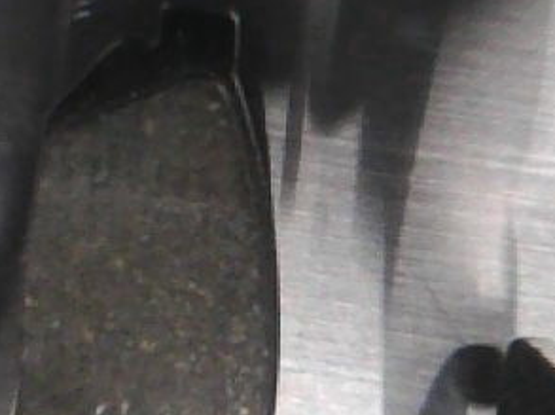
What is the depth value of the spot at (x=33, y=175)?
131 millimeters
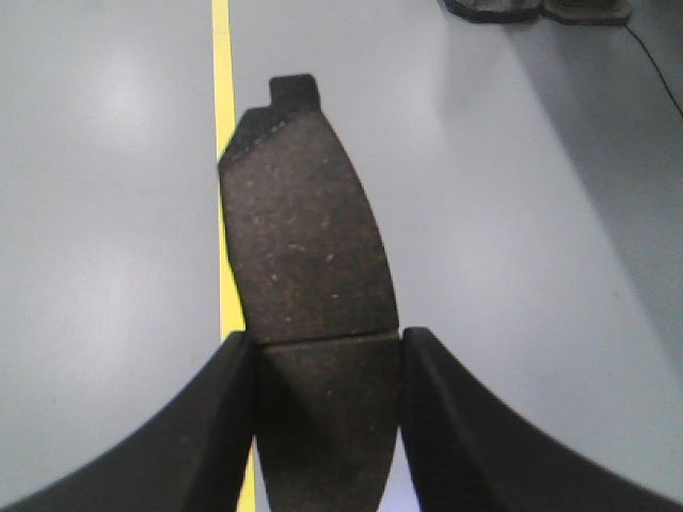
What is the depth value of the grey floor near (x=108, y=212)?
1263 millimeters
